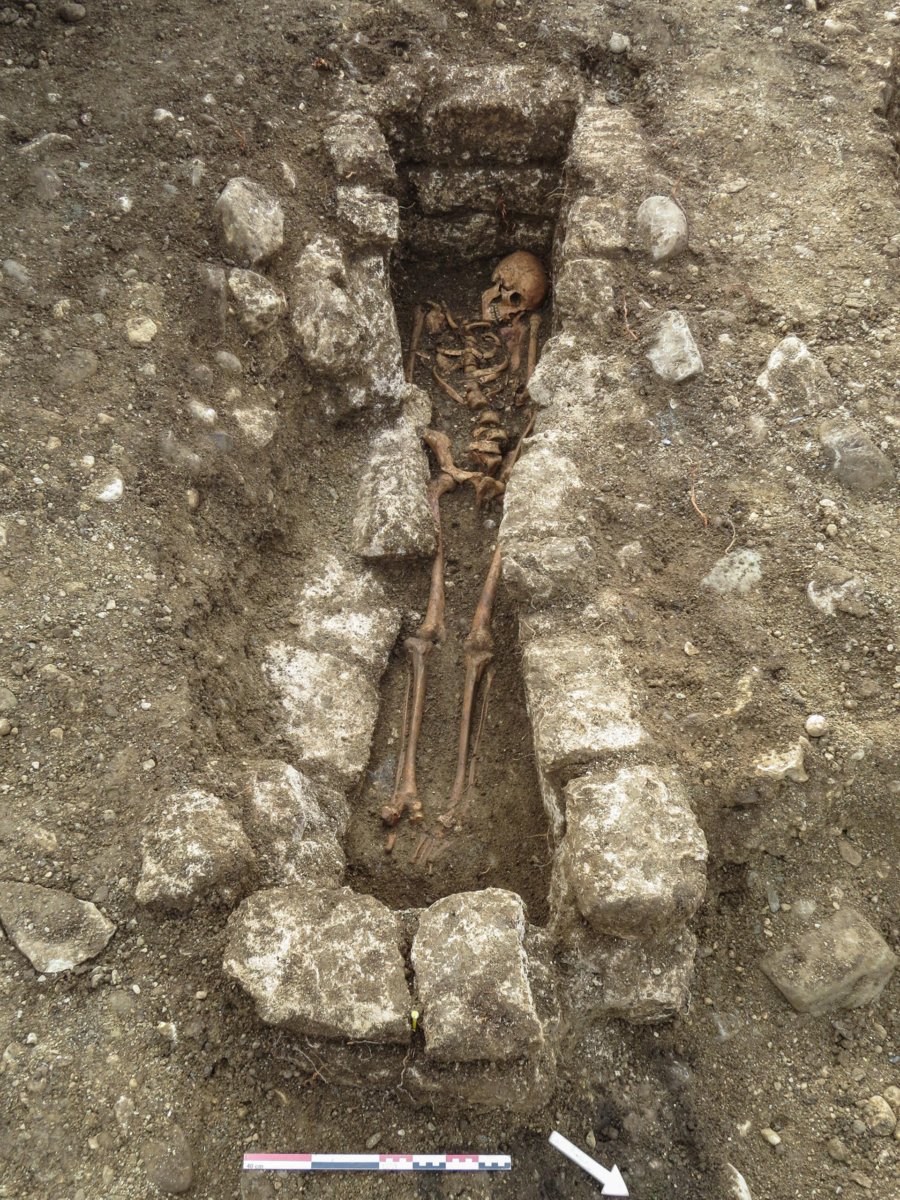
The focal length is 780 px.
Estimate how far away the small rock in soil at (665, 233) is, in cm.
403.1
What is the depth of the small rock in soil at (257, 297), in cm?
371.1
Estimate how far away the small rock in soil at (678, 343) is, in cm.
373.2
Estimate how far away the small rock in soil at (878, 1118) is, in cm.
256.4
